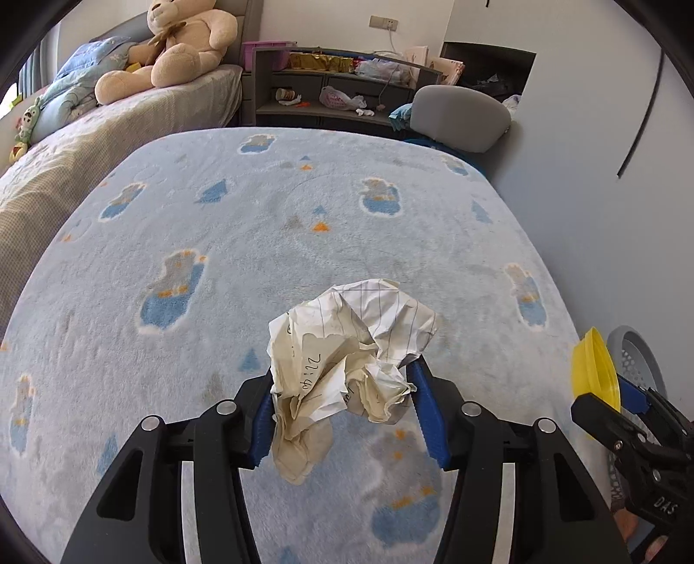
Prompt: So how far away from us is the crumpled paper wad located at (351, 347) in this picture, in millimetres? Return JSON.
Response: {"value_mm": 105}

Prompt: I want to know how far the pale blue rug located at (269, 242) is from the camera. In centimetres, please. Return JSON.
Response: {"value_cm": 22.9}

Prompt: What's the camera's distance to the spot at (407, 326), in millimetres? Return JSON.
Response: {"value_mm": 106}

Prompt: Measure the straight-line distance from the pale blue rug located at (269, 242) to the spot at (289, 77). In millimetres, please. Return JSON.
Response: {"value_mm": 1369}

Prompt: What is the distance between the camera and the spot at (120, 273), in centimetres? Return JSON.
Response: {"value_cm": 18.2}

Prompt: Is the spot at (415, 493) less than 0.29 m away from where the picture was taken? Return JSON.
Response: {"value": true}

